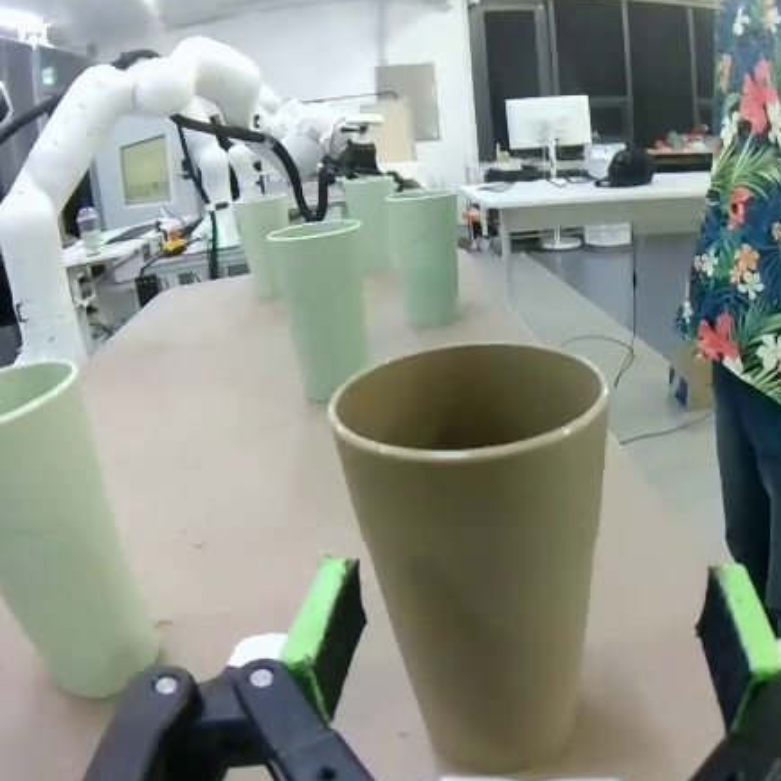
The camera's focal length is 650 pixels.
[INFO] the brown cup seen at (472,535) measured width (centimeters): 7
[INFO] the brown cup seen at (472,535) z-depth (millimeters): 174
